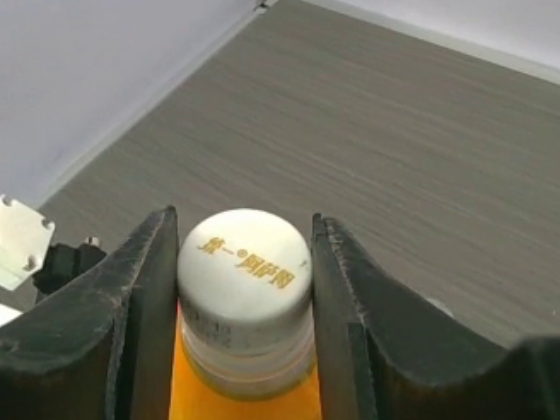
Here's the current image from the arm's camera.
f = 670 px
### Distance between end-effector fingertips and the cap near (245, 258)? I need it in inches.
~0.4 in

